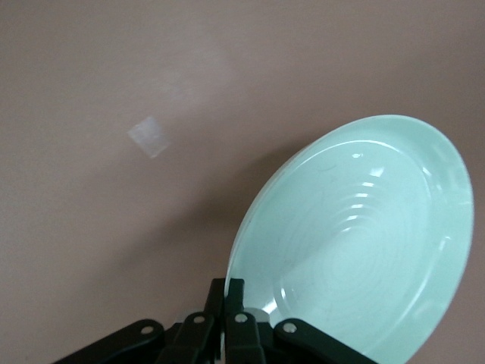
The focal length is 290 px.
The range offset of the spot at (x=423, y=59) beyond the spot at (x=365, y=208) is 8 centimeters.
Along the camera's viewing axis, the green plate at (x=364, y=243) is 19 centimeters out.
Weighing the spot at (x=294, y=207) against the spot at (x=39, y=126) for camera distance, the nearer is the spot at (x=294, y=207).
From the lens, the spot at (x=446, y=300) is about 22 centimeters away.
